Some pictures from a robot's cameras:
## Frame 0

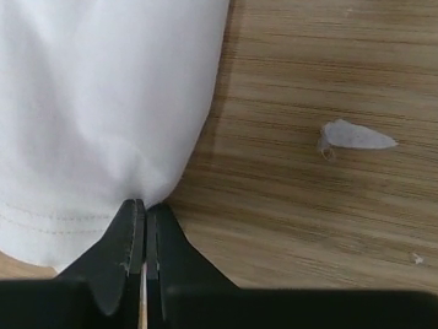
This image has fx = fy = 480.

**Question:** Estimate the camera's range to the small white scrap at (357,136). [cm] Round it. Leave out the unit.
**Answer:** 12

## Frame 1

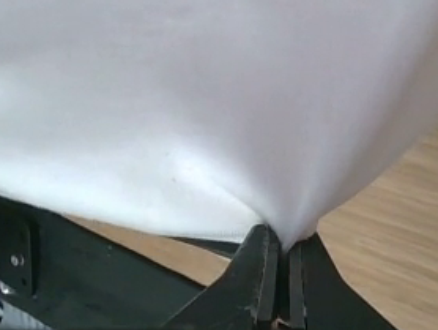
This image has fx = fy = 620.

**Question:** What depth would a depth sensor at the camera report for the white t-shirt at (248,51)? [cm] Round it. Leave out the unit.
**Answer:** 19

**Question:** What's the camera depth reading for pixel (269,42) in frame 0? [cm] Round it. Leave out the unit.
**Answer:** 12

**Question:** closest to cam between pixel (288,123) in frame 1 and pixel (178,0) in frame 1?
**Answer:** pixel (288,123) in frame 1

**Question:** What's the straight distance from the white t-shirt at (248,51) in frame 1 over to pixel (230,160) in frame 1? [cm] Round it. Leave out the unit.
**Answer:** 5

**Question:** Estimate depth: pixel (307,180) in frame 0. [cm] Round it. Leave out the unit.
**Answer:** 13

